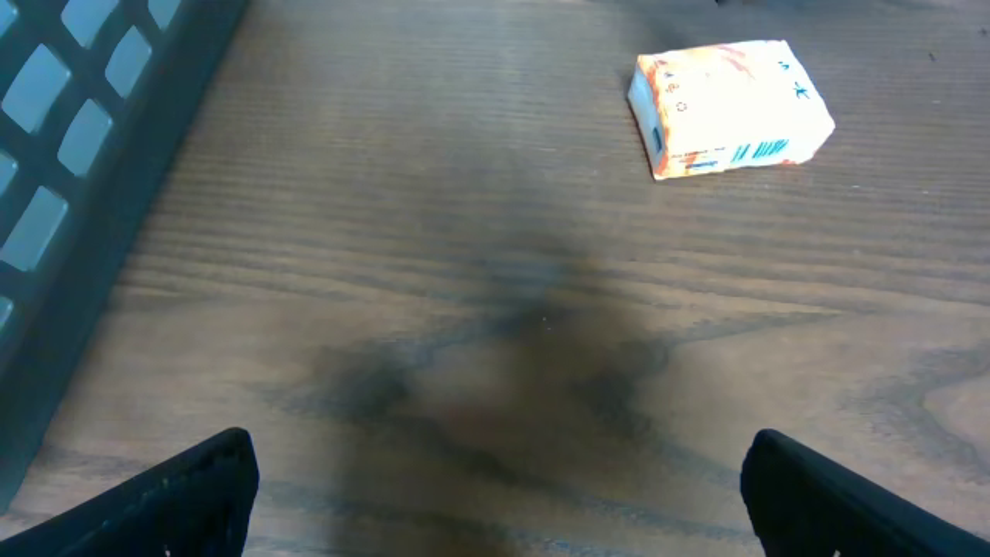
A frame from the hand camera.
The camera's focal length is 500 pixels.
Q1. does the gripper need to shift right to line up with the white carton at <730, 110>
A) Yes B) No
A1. A

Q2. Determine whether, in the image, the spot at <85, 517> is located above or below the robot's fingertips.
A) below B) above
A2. A

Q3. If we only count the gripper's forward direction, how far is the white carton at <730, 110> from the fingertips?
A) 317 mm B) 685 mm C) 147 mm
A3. C

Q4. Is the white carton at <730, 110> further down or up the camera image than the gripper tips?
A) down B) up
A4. B

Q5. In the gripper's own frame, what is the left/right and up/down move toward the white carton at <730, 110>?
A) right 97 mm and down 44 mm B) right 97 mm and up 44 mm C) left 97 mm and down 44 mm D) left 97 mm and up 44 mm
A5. B

